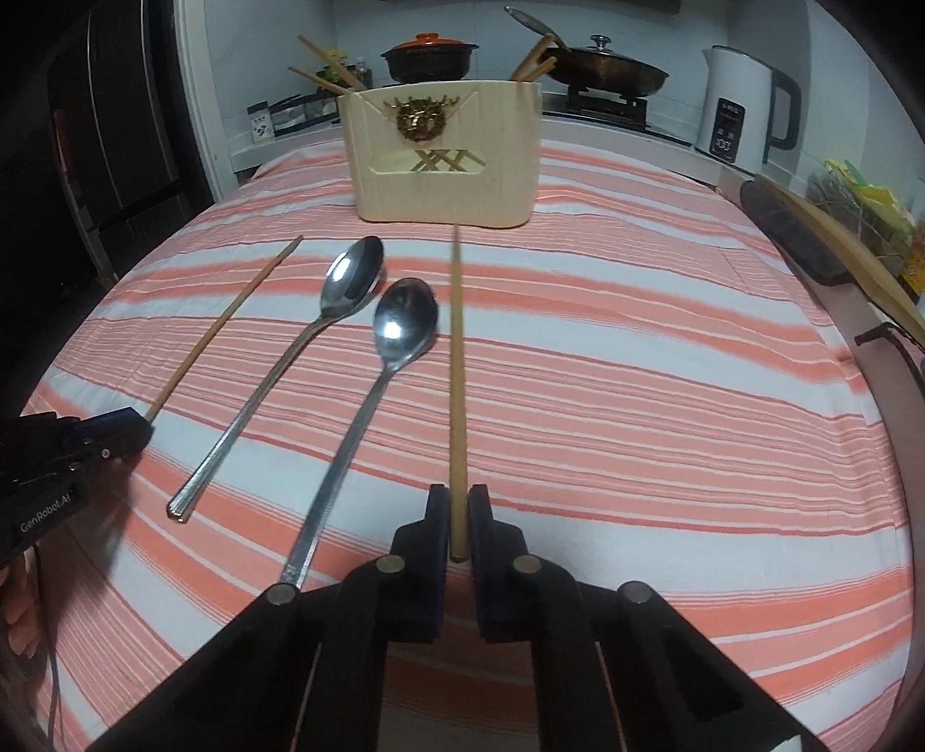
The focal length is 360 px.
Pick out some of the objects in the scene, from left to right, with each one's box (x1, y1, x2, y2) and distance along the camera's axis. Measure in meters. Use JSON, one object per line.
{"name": "silver metal spoon", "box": [166, 236, 384, 523], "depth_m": 0.202}
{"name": "silver metal spoon", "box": [280, 278, 438, 588], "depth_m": 0.170}
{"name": "cream utensil holder", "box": [338, 81, 542, 227], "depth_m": 0.224}

